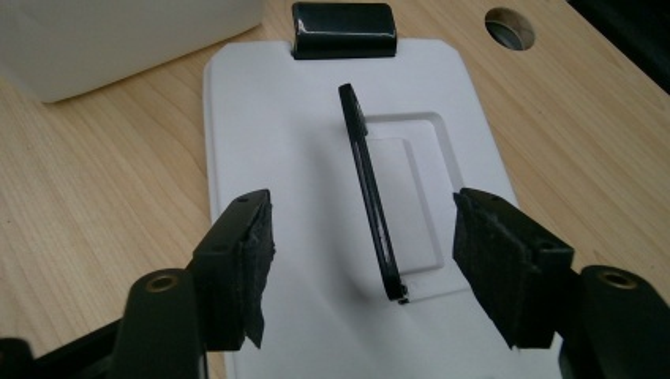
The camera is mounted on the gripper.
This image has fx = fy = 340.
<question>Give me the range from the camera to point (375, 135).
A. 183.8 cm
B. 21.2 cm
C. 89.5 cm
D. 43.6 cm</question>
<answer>B</answer>
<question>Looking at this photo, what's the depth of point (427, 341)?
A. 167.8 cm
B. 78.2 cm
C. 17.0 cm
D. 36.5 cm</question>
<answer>C</answer>
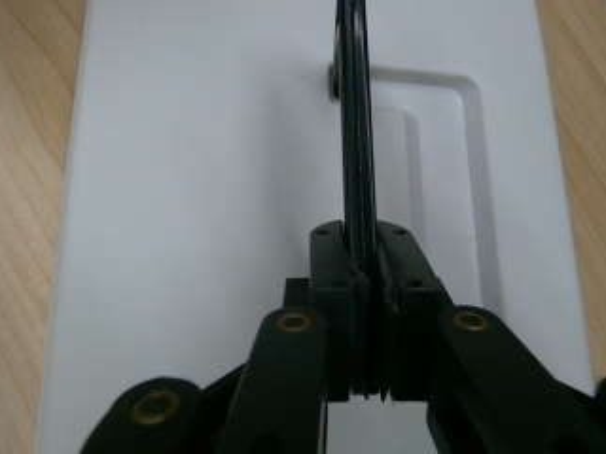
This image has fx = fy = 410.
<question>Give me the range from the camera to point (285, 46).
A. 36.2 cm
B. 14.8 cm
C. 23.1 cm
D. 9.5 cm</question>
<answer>B</answer>
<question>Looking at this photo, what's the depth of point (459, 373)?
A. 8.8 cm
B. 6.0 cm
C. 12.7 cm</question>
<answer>B</answer>
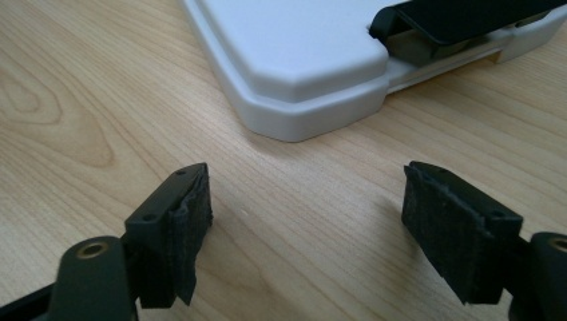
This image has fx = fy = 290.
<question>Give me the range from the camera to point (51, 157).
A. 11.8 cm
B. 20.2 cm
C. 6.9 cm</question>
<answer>A</answer>
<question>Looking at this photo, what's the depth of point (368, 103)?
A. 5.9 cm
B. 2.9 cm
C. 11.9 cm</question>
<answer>C</answer>
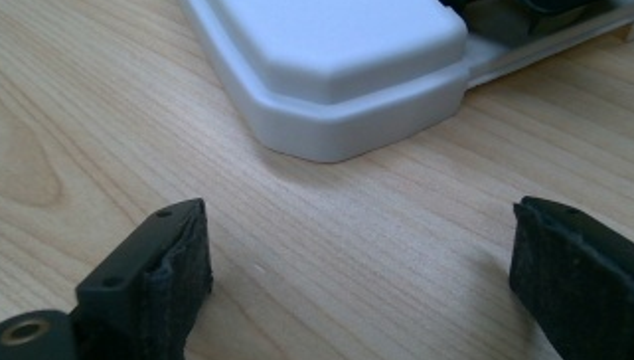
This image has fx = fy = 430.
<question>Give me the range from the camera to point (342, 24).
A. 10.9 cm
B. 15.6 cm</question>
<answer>A</answer>
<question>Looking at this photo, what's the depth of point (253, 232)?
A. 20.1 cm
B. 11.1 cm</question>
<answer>B</answer>
